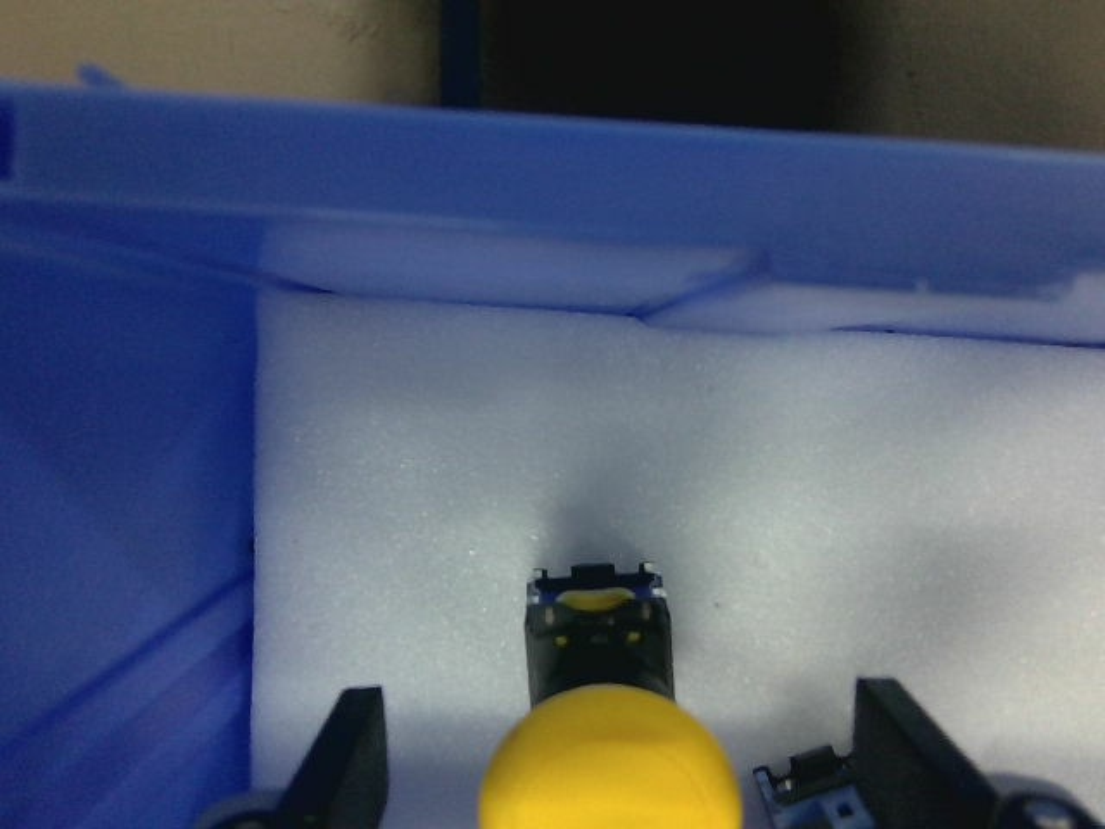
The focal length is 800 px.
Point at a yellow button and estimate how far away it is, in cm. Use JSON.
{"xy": [605, 755], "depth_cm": 13.0}
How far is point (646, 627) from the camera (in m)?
0.17
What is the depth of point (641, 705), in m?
0.14
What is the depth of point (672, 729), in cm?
13.5
